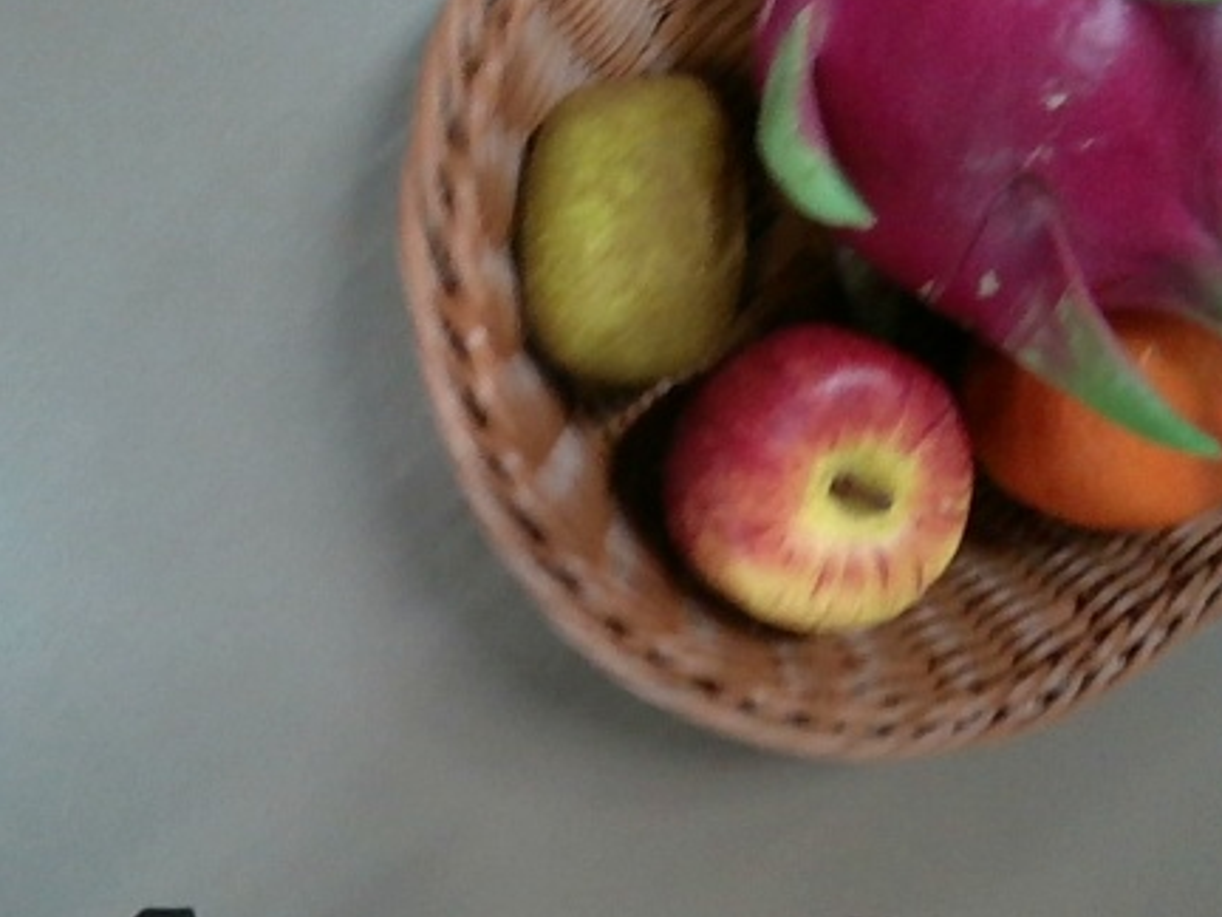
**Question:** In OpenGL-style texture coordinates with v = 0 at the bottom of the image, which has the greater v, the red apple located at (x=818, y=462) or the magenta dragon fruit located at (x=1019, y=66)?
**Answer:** The magenta dragon fruit

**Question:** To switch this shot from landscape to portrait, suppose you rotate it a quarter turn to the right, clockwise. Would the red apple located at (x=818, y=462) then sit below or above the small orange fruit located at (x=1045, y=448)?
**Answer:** Above

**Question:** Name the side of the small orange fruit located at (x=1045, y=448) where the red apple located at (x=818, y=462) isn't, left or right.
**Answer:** Right

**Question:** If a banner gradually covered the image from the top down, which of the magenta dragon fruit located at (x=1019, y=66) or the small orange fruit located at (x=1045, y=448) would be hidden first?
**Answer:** The magenta dragon fruit

